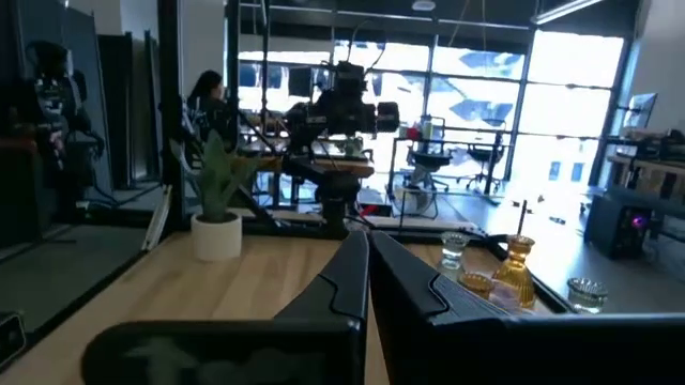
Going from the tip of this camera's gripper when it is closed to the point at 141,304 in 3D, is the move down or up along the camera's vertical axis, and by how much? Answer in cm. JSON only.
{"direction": "down", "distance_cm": 15.0}

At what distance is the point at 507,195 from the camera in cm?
455.7

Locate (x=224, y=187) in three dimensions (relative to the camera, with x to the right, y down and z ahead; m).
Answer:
(-0.225, -0.003, 0.674)

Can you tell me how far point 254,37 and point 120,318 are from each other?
12.090ft

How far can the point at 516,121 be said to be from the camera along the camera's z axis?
4367 millimetres

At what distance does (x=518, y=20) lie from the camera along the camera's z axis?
13.764ft

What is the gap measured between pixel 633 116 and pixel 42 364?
510.5cm

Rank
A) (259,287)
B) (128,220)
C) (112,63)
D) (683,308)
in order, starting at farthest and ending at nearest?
(112,63) > (683,308) > (128,220) > (259,287)

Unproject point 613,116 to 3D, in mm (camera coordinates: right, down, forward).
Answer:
(3326, -893, 4188)

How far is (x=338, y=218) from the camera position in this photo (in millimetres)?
817

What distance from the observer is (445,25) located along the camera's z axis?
4.139m

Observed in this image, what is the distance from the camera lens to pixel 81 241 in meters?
0.710

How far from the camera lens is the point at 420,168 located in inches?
161.04

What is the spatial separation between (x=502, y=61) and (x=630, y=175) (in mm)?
1895

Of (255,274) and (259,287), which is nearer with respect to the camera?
(259,287)

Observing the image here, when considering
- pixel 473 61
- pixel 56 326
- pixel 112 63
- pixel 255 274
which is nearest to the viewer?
pixel 56 326

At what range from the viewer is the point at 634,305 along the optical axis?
2.297m

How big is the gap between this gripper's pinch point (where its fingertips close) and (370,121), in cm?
55.7

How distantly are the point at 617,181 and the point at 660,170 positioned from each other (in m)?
0.488

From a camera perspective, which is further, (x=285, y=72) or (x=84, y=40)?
(x=285, y=72)

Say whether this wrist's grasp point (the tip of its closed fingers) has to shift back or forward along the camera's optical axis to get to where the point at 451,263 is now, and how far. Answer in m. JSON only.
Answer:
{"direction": "forward", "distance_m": 0.391}

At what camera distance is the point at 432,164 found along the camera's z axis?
406.7 centimetres

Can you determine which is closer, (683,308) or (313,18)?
(683,308)

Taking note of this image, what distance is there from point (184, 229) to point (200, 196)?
0.175m

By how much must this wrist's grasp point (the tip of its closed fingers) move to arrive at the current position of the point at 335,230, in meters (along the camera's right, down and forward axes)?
(-0.022, 0.077, 0.706)

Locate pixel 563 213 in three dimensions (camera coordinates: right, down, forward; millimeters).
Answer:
(2707, 291, 4191)

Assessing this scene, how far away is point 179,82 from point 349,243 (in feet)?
2.369
